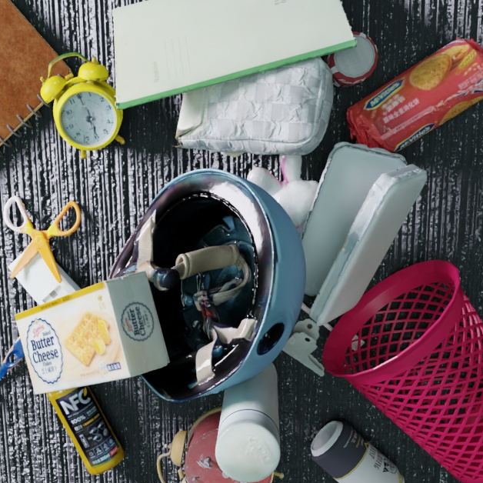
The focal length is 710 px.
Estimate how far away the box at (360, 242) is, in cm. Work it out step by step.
Opposite edges: (400, 155), (309, 315)
Actual span ≈ 21.5 cm
Apparent span = sqrt((400 - 309)^2 + (315 - 155)^2) = 184 px
Distance = focal length * actual span / apparent span = 710 * 21.5 / 184 = 83.0 cm
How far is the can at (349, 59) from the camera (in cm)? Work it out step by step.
Opposite edges: (334, 82), (374, 43)
Actual span ≈ 6.2 cm
Apparent span = sqrt((374 - 334)^2 + (82 - 43)^2) = 56 px
Distance = focal length * actual span / apparent span = 710 * 6.2 / 56 = 78.6 cm
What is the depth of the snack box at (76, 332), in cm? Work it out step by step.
Opposite edges: (24, 353), (158, 317)
Actual span ≈ 15.7 cm
Apparent span = sqrt((158 - 24)^2 + (353 - 317)^2) = 139 px
Distance = focal length * actual span / apparent span = 710 * 15.7 / 139 = 80.2 cm
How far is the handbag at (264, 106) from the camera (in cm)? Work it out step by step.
Opposite edges: (175, 137), (333, 95)
Actual span ≈ 18.2 cm
Apparent span = sqrt((333 - 175)^2 + (137 - 95)^2) = 163 px
Distance = focal length * actual span / apparent span = 710 * 18.2 / 163 = 79.3 cm
